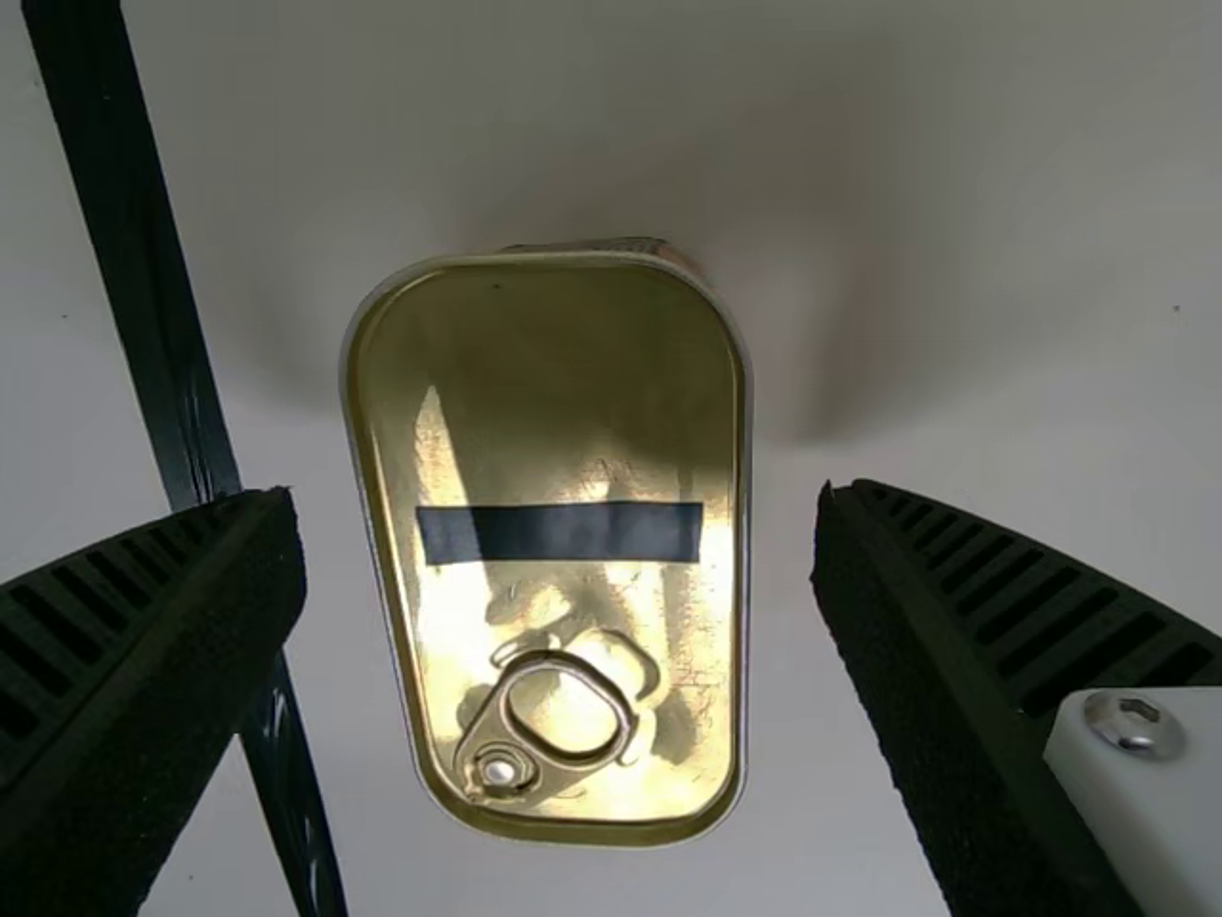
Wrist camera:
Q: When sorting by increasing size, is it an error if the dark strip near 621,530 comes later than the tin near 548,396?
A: Yes
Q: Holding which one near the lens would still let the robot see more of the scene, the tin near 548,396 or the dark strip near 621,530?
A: The dark strip
